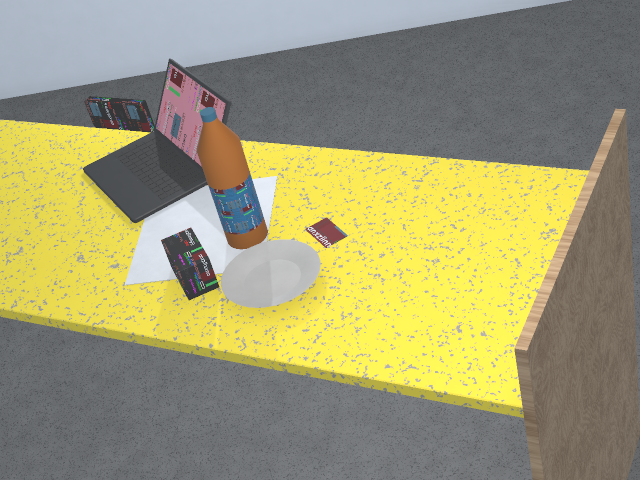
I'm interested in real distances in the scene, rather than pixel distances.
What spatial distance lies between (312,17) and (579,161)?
1.437 meters

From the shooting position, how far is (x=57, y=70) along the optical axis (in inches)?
185.06

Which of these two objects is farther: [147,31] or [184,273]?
[147,31]

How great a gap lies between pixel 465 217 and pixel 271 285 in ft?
1.349

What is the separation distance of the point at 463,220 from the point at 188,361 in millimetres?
1312

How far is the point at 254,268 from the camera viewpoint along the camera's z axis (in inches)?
86.22

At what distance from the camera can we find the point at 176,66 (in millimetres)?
2587

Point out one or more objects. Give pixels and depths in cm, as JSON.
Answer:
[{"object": "card", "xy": [326, 232], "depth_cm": 223.9}, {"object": "bottle", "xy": [230, 183], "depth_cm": 215.1}]

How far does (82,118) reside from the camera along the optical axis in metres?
4.512

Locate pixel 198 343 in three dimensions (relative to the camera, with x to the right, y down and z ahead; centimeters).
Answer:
(-22.9, 19.5, 205.9)

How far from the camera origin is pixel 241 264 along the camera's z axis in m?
2.194

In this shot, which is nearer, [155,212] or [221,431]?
[155,212]

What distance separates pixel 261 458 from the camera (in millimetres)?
2878

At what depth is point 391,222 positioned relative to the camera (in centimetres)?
222.1

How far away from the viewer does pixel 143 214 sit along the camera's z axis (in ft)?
7.906

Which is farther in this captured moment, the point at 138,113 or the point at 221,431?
the point at 138,113

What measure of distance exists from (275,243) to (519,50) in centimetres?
228.5

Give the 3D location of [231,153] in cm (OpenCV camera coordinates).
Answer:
(-17.2, -16.8, 211.7)
